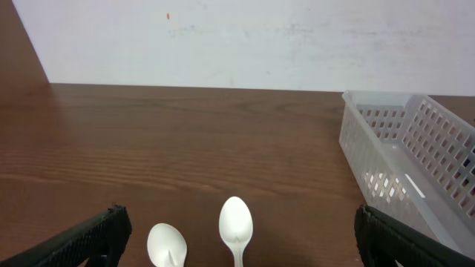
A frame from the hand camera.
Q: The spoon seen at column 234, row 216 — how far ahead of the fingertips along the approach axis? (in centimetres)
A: 13.2 cm
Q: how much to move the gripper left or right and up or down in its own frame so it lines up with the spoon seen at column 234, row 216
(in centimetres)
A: Left 0.5 cm, down 13.0 cm
